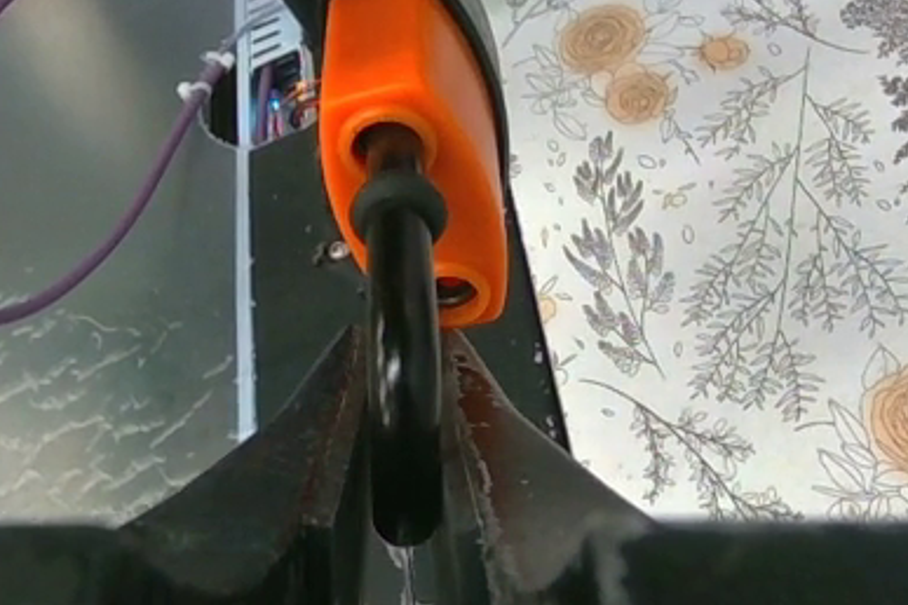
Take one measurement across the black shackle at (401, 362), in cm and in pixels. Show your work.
Physical span ≈ 4.4 cm
Opposite edges: (401, 146), (401, 547)
Apparent span = 547 - 146 = 401 px
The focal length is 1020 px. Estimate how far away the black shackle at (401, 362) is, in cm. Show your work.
Depth = focal length * physical span / apparent span = 1020 * 4.4 / 401 = 11.2 cm
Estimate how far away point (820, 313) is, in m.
0.345
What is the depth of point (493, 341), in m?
0.391
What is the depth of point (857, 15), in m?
0.404
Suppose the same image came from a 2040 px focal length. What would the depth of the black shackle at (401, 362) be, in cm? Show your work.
Depth = focal length * physical span / apparent span = 2040 * 4.4 / 401 = 22.4 cm
